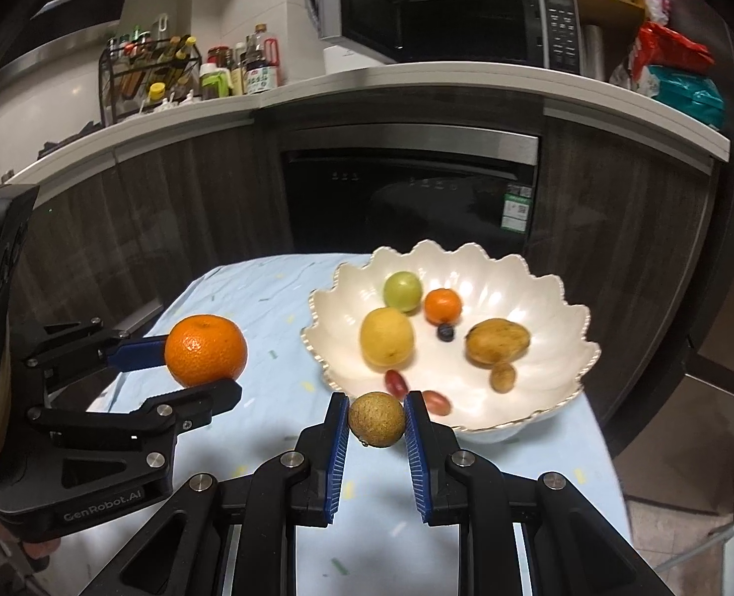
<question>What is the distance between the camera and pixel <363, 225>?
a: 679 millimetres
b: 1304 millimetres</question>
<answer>a</answer>
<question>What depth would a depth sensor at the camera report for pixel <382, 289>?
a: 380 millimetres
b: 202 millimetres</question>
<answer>a</answer>
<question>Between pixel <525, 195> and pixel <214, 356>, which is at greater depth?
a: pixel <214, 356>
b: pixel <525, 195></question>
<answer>b</answer>
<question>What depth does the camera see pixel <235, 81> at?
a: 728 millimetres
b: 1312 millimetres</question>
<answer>a</answer>
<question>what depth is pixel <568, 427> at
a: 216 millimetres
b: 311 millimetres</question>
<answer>a</answer>
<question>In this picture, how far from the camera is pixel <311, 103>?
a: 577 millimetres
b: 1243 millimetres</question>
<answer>a</answer>
